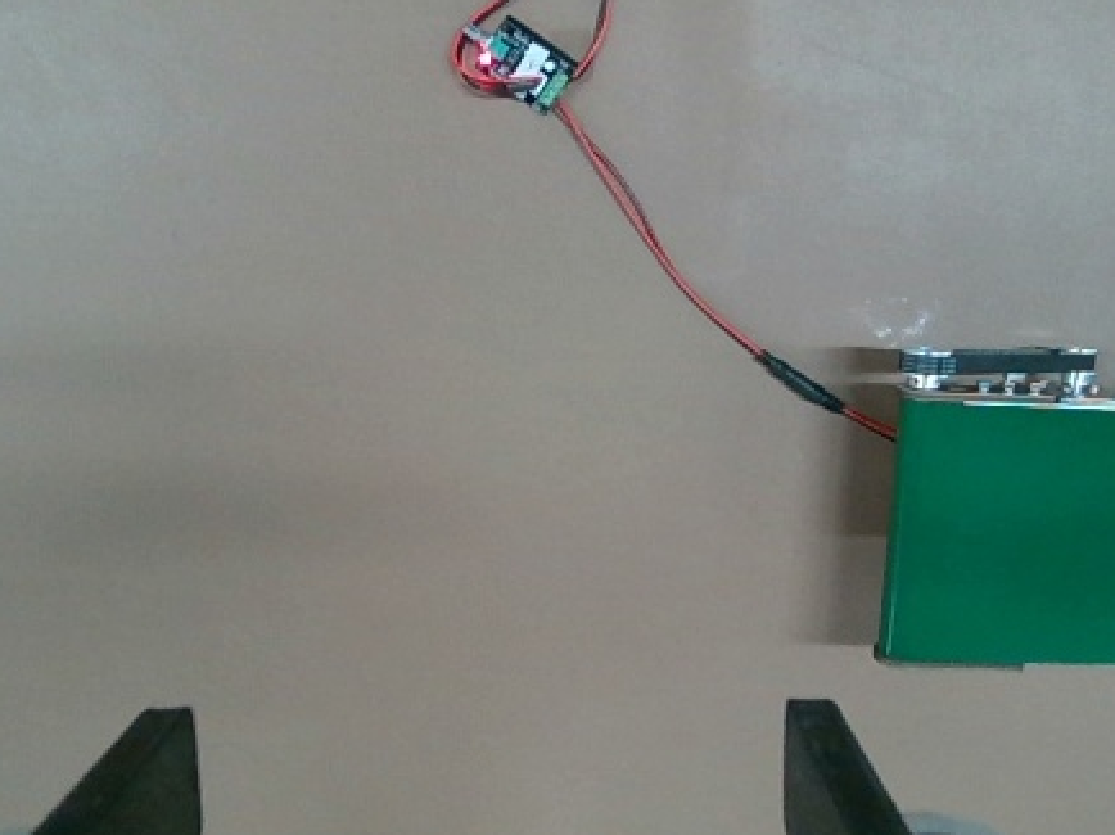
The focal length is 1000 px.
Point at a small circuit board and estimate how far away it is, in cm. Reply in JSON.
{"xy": [520, 55], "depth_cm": 55.7}
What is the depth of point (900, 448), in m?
0.545
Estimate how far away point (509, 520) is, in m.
0.612
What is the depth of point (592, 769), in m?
0.638
